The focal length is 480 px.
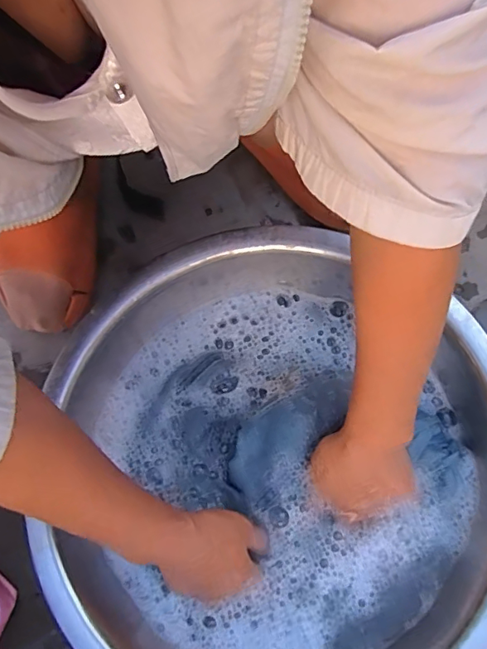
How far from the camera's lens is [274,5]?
14.8cm

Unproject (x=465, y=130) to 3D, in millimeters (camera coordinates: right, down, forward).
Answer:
(93, -81, 201)

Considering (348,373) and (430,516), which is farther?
(348,373)

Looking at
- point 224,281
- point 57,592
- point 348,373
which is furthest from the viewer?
point 224,281

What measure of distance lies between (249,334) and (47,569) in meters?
0.25

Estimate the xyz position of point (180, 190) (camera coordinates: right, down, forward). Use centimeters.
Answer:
(-7.7, -16.3, 60.1)

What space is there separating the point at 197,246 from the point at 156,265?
0.04 meters

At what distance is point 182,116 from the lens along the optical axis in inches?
8.17

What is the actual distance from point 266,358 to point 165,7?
342 millimetres

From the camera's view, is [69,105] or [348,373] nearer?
[69,105]

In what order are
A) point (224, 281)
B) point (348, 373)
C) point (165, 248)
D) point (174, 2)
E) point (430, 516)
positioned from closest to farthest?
point (174, 2)
point (430, 516)
point (348, 373)
point (224, 281)
point (165, 248)

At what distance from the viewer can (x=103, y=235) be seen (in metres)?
0.58

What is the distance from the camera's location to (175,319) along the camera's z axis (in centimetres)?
48.2

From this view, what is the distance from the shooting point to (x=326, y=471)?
1.260ft

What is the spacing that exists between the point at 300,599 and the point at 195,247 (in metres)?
0.30

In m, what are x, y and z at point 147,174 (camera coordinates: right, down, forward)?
(-0.117, -0.185, 0.607)

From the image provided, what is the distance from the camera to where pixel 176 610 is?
397 mm

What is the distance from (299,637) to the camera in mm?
376

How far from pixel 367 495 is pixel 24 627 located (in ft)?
1.16

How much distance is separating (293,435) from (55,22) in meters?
0.33

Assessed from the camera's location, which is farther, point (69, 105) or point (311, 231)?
point (311, 231)

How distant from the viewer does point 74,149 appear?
25.6 cm

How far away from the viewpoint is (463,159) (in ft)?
0.69
